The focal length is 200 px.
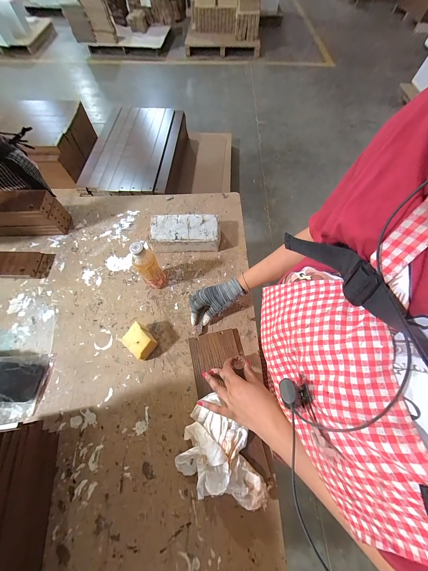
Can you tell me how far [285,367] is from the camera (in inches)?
9.45

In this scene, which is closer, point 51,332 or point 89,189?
point 51,332

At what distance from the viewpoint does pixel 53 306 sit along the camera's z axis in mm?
564

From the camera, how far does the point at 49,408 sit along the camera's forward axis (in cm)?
46.6

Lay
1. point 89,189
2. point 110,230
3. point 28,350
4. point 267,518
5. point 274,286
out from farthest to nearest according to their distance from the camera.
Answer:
point 89,189
point 110,230
point 28,350
point 267,518
point 274,286

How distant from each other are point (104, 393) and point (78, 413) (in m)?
0.068

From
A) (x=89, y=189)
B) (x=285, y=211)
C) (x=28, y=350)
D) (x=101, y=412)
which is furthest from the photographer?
(x=285, y=211)

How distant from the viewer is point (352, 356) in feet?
0.558

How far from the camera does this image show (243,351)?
19.51 inches

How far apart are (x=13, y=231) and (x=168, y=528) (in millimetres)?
879

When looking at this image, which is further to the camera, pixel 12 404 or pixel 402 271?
pixel 12 404

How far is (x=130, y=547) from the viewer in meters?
0.366

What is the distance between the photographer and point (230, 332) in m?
0.510

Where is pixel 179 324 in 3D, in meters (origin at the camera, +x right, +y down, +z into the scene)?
(-0.093, 0.105, 0.533)

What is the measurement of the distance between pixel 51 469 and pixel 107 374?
7.73 inches

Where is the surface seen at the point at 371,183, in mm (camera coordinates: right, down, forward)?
(146, -95, 183)

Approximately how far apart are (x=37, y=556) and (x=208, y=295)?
0.584m

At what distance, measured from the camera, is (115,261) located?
61.9cm

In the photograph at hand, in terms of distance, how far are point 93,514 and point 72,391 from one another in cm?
23.8

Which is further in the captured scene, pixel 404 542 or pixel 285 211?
pixel 285 211

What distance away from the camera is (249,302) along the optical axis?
0.557 metres

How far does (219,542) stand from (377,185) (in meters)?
0.609

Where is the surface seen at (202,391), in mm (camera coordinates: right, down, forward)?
(-26, 246, 457)
